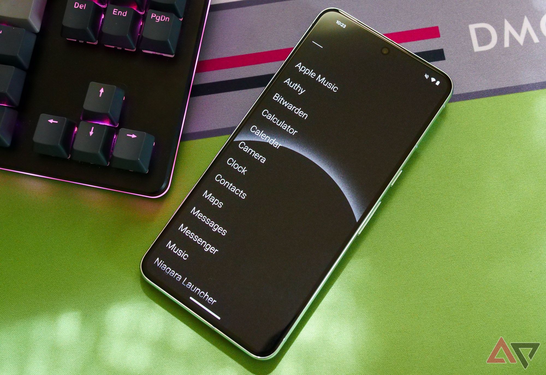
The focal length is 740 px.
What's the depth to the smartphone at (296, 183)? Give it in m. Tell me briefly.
0.325 metres.
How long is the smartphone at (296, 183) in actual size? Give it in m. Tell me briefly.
Somewhere around 0.148 metres.
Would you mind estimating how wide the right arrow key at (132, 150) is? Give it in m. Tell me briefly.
Probably around 0.018 metres.
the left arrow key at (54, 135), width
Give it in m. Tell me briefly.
Probably around 0.017 metres.
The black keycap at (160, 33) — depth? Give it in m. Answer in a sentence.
Its depth is about 0.319 metres.
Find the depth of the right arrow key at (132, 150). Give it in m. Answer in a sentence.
It's roughly 0.313 metres from the lens.
